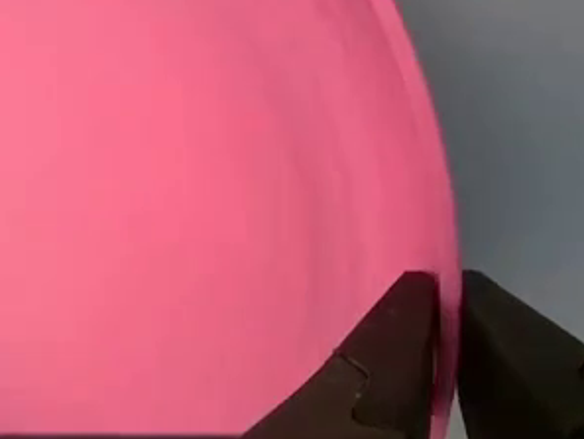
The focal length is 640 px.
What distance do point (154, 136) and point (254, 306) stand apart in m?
0.04

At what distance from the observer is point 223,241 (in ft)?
0.46

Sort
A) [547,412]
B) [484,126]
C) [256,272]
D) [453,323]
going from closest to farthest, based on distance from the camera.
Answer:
[547,412] → [453,323] → [484,126] → [256,272]

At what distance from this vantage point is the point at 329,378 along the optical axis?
0.07 m

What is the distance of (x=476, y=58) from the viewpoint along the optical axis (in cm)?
11.5

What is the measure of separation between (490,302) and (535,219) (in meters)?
0.04

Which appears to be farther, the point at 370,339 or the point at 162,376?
the point at 162,376

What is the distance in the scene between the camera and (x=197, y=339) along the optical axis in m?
0.15

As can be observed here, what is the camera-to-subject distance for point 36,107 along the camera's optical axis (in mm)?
147

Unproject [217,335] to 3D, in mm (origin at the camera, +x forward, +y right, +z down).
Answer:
(145, -16, 25)

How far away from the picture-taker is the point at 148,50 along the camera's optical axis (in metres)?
0.14

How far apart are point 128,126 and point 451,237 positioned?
0.08m

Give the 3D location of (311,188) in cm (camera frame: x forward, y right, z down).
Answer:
(12.9, 0.4, -0.6)

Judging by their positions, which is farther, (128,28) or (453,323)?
(128,28)

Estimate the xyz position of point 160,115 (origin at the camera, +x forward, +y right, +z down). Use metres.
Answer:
(0.138, -0.027, -0.022)

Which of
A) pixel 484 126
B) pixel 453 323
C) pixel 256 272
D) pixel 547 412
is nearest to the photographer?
pixel 547 412

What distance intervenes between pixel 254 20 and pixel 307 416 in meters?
0.09

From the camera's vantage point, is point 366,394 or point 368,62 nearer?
point 366,394

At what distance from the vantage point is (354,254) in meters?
0.12

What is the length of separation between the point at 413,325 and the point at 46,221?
0.10 metres

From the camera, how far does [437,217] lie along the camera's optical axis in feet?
0.31

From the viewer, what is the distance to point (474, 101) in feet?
0.38
